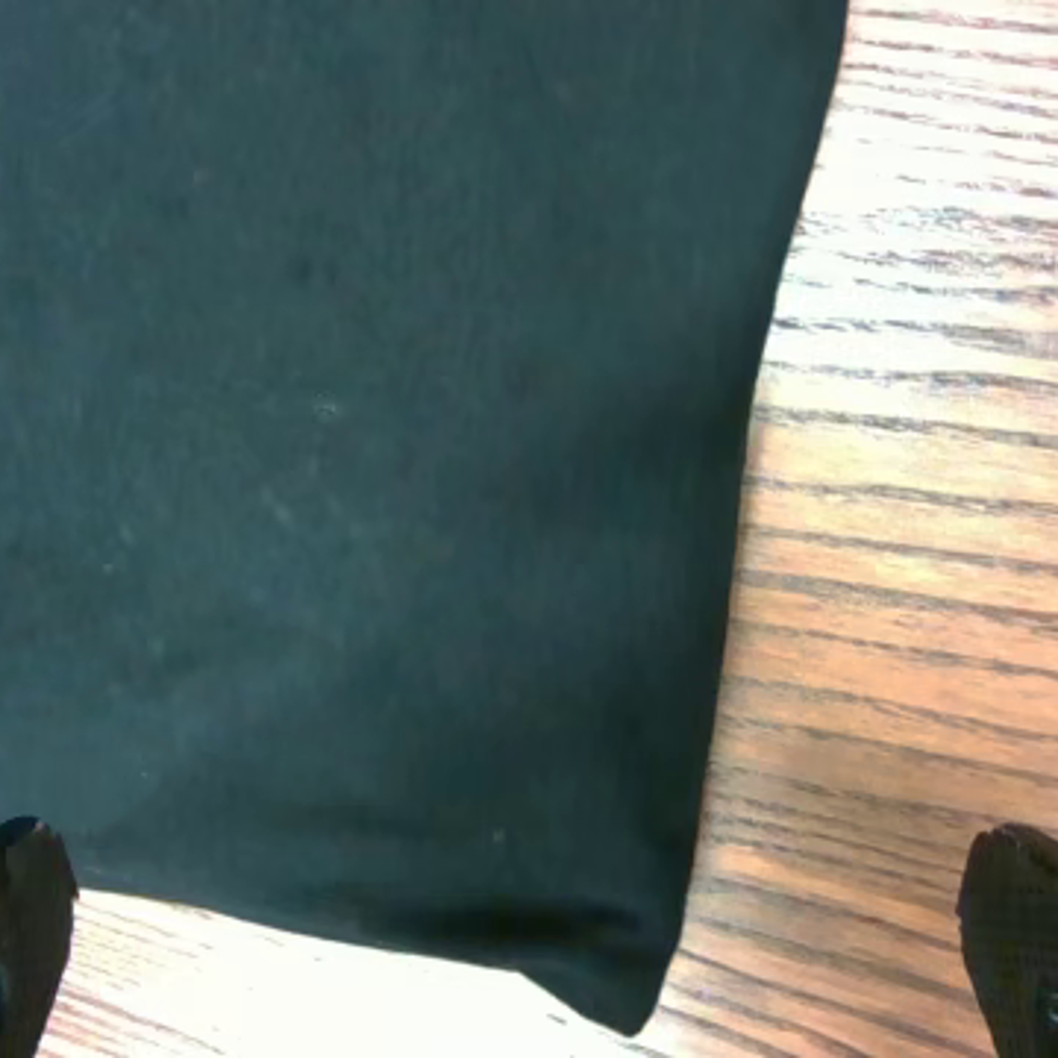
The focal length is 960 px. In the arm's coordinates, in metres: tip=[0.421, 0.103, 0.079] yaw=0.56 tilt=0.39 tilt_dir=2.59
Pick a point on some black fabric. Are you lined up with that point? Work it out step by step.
Black fabric: pixel (192, 324)
Where the gripper would land: (596, 677)
Error right in the picture ≈ -0.083 m
Error up in the picture ≈ 0.066 m
Picture right, in the arm's axes = (cos(yaw), sin(yaw)) = (cos(0.56), sin(0.56)) = (0.847, 0.531)
Picture up, in the arm's axes = (-sin(yaw), cos(yaw)) = (-0.531, 0.847)
Move = error right × picture right + error up × picture up = -0.083 × (0.847, 0.531) + 0.066 × (-0.531, 0.847) = (-0.105, 0.012) m
New position = tip + move = (0.421, 0.103) + (-0.105, 0.012) = (0.316, 0.115) m
Length of the move = √((-0.105)² + 0.012²) = 0.106 m
Lined up (within 0.02 m)? 0.106 ≥ 0.02, so no
